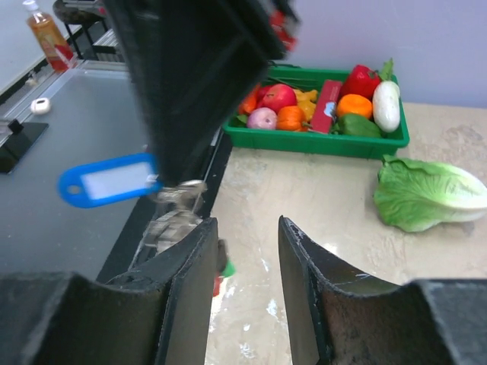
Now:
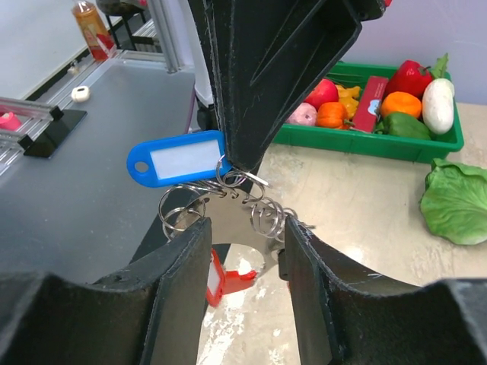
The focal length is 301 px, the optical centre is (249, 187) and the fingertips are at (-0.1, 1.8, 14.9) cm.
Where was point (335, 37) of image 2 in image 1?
[251, 71]
